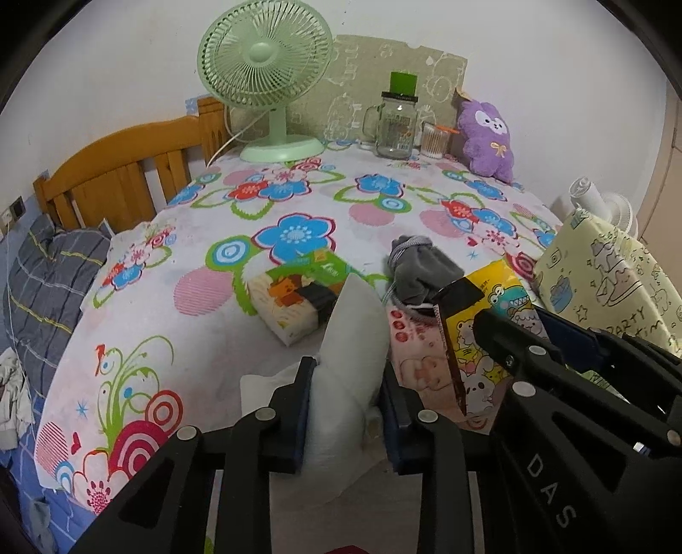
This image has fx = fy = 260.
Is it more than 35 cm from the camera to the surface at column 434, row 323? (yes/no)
no
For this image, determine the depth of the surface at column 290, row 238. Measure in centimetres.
About 25.3 cm from the camera.
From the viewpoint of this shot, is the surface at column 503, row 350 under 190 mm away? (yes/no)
yes
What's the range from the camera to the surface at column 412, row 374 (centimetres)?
The depth is 14.9 cm.
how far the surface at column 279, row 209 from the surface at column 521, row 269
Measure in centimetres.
About 29.1 cm apart.
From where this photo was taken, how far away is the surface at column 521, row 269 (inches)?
I'd estimate 9.7 in.
